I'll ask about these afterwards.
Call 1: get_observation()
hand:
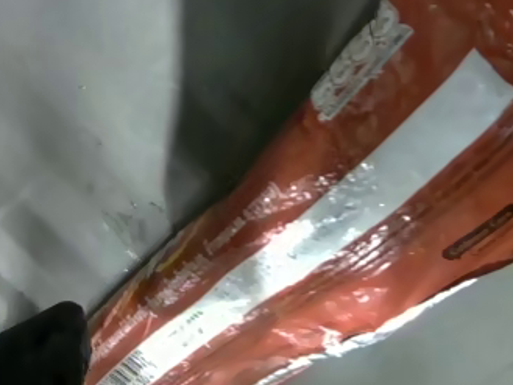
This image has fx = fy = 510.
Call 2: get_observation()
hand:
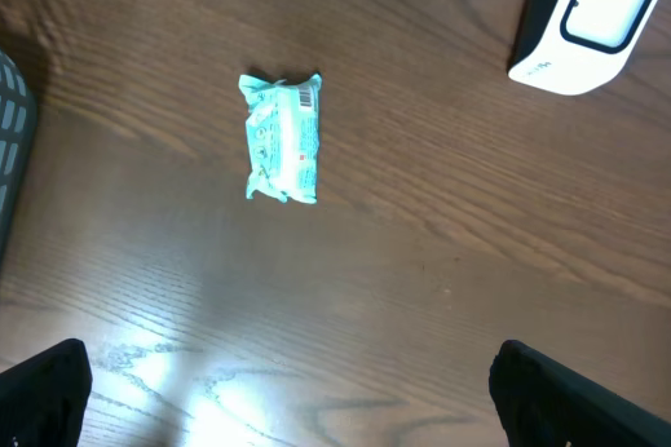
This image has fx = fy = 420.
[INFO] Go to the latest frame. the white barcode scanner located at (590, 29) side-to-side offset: Right: 27.5 cm.
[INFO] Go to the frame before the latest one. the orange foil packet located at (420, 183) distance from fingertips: 3.7 cm.
